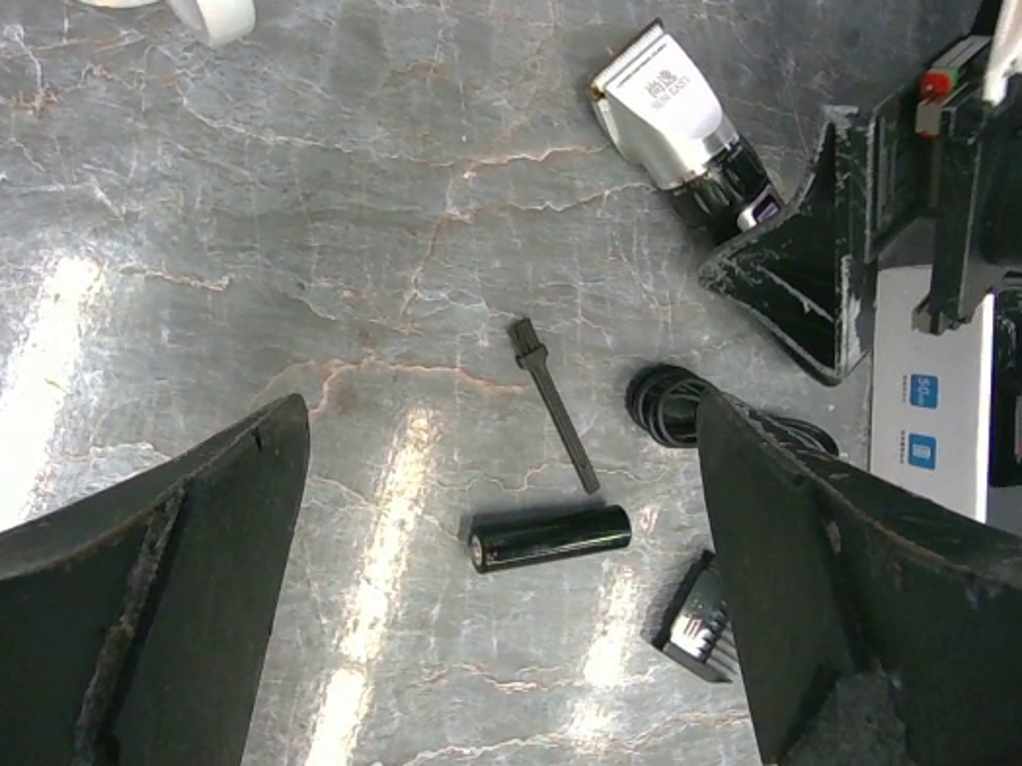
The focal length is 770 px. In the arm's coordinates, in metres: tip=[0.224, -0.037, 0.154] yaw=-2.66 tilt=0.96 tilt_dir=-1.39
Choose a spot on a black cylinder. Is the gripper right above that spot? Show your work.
Black cylinder: pixel (588, 531)
Going straight down, the gripper lands at: (350, 374)
Gap right in the picture: about 0.095 m
Gap up in the picture: about -0.067 m
Picture right, in the arm's axes = (cos(yaw), sin(yaw)) = (cos(-2.66), sin(-2.66)) = (-0.886, -0.463)
Picture up, in the arm's axes = (-sin(yaw), cos(yaw)) = (0.463, -0.886)
Move = gap right * picture right + gap up * picture up = 0.095 * (-0.886, -0.463) + (-0.067) * (0.463, -0.886) = (-0.115, 0.015) m
Target = tip + move = (0.224, -0.037) + (-0.115, 0.015) = (0.109, -0.022) m
Length of the move = sqrt((-0.115)^2 + 0.015^2) = 0.116 m
Lined up (within 0.02 m)? 0.116 >= 0.02, so no
